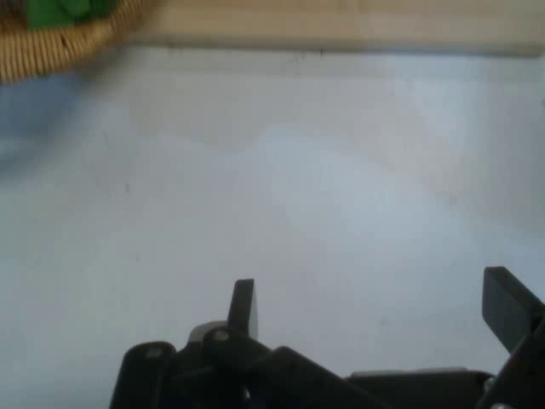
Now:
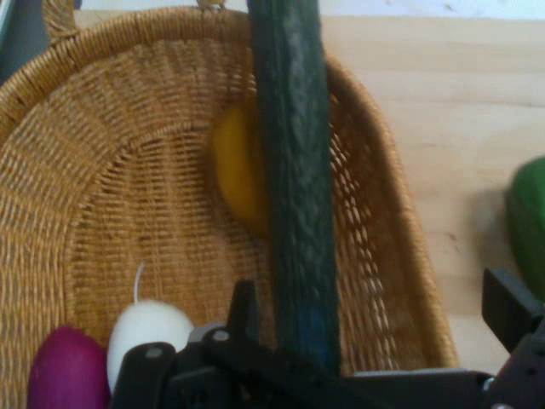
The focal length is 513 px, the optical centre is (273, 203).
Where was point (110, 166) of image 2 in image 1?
out of view
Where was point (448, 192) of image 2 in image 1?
out of view
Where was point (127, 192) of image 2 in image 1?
out of view
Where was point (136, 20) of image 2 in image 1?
out of view
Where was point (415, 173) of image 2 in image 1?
out of view
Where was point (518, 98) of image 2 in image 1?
out of view
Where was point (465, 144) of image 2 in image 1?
out of view
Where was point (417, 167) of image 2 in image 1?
out of view
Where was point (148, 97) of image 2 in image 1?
out of view
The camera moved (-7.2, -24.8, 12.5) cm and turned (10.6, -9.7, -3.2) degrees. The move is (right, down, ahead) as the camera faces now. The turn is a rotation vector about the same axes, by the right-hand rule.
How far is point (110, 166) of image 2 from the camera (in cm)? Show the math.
Match in image 1: out of view, so can't triangulate
Depth ≈ 34.7 cm
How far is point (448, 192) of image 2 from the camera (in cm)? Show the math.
Match in image 1: out of view, so can't triangulate
Depth ≈ 33.5 cm
